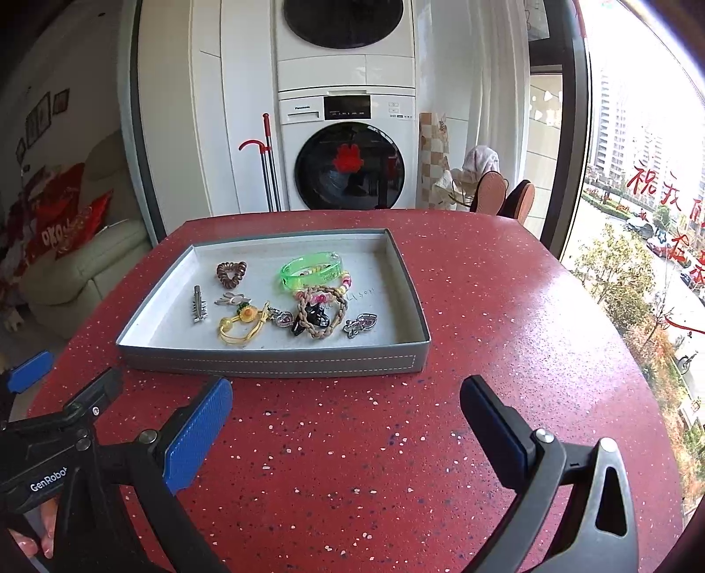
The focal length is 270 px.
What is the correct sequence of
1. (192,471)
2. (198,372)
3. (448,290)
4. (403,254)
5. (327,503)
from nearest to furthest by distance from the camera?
(192,471), (327,503), (198,372), (448,290), (403,254)

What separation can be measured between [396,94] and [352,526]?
1292 mm

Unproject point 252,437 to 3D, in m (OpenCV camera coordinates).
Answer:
(-0.067, 0.099, 0.172)

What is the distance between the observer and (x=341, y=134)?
39.84 inches

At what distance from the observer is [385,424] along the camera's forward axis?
0.179 metres

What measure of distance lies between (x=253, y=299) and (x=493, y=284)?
0.294m

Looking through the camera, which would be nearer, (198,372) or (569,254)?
(198,372)

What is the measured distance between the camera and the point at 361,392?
0.665ft

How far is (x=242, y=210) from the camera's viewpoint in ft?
4.141

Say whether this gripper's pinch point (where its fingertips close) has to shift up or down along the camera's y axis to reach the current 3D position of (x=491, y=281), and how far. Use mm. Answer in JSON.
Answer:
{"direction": "up", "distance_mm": 62}

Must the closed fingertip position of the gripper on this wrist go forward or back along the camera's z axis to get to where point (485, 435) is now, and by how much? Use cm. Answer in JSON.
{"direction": "back", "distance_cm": 5.0}

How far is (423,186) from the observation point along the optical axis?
3.977 feet

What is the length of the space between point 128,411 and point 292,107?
1.201 m

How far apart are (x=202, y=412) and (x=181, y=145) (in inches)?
42.76

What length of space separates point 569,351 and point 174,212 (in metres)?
1.270

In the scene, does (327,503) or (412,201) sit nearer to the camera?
(327,503)

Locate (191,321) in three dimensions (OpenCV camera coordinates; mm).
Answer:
(-172, 22, 269)

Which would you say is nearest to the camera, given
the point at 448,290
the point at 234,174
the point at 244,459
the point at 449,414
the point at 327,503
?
the point at 327,503

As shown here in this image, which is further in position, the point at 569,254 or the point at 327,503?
the point at 569,254

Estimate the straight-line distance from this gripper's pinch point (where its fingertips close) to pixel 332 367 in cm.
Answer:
7.7

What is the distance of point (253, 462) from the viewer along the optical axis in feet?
0.512

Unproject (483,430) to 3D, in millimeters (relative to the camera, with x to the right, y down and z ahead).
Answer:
(51, 47, 82)

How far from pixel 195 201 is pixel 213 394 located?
1076 mm

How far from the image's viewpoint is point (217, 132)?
0.908 m

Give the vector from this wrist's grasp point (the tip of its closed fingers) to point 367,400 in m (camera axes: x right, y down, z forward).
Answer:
(0.016, 0.039, 0.067)

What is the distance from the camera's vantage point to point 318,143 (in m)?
1.039

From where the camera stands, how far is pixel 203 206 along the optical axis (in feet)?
3.043
